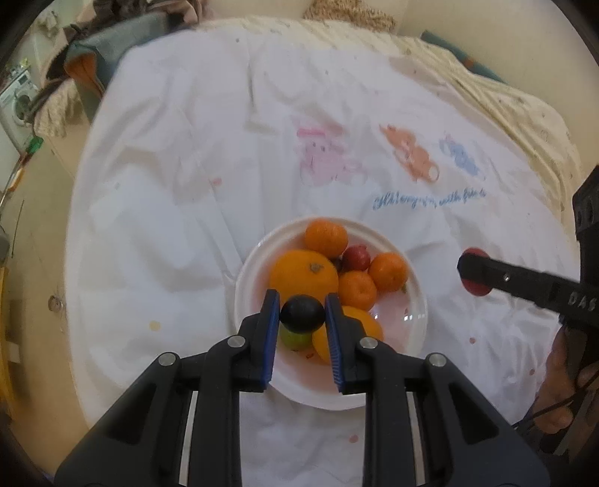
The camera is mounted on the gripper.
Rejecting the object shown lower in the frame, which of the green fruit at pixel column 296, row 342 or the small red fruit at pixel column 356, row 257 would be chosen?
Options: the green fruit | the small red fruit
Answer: the small red fruit
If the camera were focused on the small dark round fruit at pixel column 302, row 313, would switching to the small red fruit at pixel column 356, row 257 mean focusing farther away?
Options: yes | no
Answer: yes
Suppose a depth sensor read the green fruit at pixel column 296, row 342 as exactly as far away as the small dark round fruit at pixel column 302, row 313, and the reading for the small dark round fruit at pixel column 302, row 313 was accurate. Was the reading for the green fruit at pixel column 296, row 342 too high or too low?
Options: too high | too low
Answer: too low
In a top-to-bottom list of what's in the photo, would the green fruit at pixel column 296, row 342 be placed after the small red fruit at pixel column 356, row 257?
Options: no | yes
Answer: yes
